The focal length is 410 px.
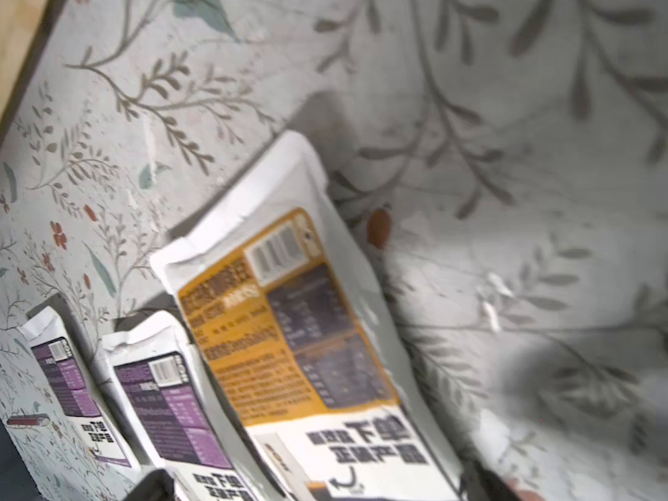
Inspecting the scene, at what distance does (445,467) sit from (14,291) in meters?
0.35

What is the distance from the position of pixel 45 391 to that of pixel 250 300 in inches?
13.77

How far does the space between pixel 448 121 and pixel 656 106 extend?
0.04m

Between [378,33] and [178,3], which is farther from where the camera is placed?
[178,3]

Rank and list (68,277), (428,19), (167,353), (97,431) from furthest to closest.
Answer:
(97,431), (68,277), (167,353), (428,19)

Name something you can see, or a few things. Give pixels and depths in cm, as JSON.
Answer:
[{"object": "orange-labelled bag", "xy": [296, 341], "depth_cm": 12.3}]

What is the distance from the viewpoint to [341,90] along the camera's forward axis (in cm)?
10.4

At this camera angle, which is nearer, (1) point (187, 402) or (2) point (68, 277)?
(1) point (187, 402)

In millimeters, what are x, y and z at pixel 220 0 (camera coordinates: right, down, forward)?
(-32, -65, 115)

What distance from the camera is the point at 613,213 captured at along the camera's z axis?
0.08m

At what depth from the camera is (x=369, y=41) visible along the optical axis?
9.6cm

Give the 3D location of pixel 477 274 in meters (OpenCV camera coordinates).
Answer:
(0.034, 0.005, 0.100)

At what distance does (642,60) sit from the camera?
71 millimetres

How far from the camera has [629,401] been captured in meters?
0.09

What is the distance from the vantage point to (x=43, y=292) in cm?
28.0

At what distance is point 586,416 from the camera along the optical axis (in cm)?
9.6

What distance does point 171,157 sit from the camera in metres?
0.15

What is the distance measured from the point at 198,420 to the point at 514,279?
0.14 m
